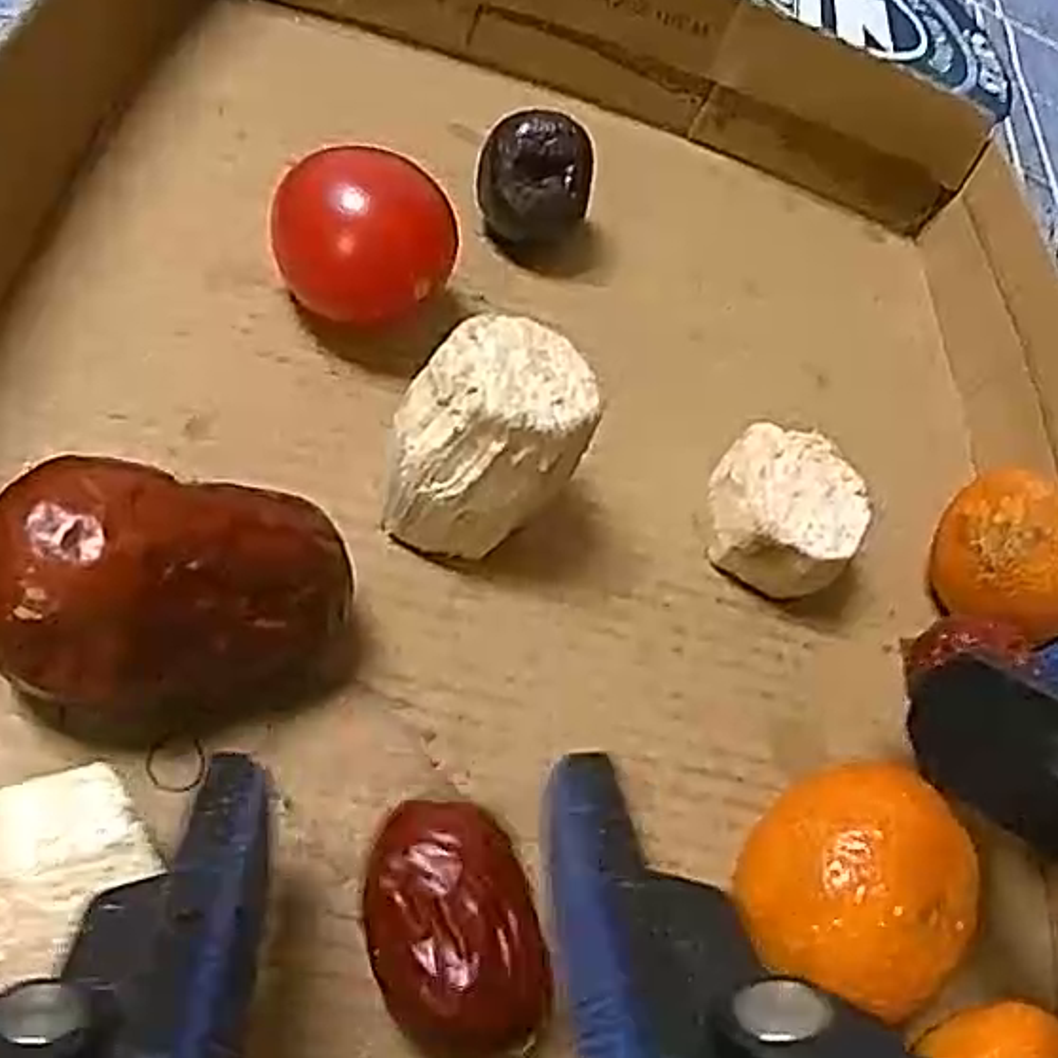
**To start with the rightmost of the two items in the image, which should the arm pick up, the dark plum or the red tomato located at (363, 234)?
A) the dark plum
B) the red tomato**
A

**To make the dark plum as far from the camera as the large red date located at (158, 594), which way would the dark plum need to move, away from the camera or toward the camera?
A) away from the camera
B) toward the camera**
B

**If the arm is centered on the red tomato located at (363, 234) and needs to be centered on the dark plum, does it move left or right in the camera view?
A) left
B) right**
B

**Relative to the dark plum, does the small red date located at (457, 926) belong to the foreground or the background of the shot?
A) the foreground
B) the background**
A

